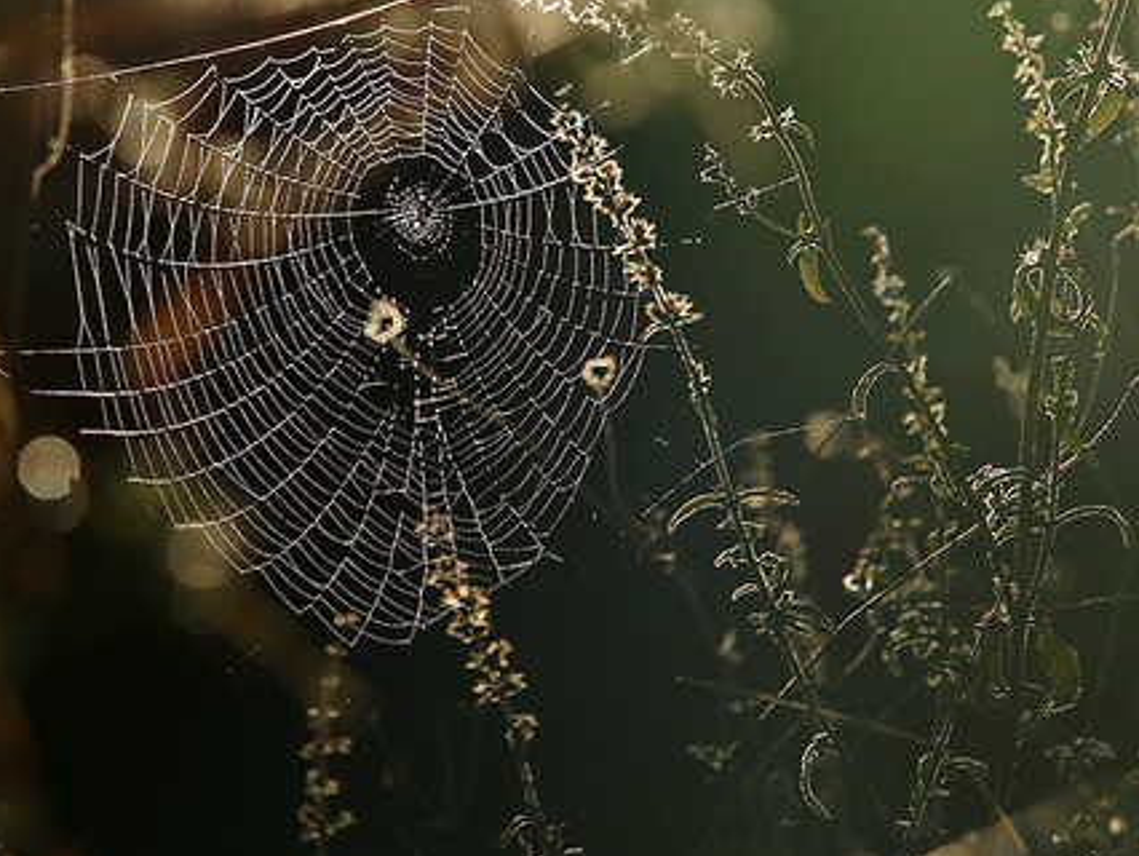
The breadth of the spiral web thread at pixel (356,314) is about 18cm.
